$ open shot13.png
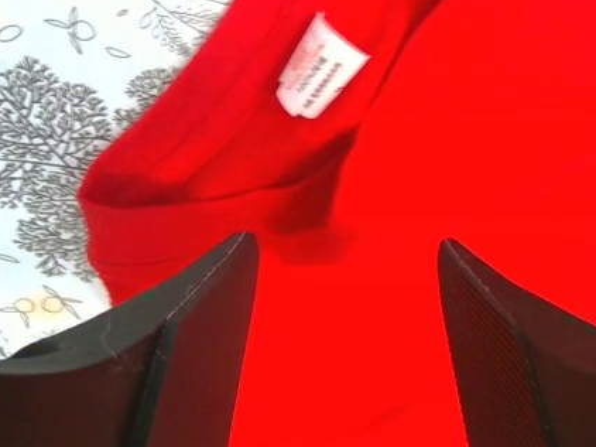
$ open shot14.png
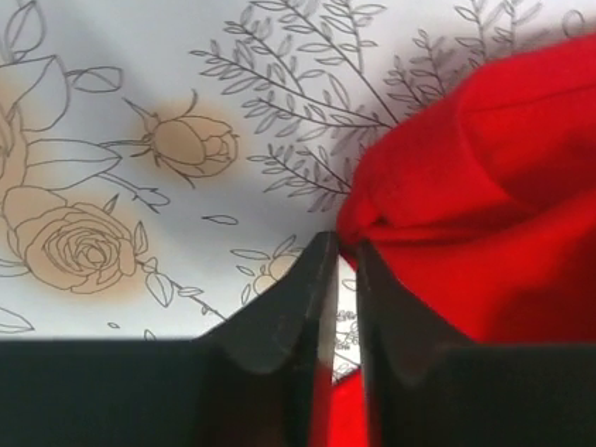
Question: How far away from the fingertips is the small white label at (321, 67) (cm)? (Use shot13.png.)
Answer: 5.2cm.

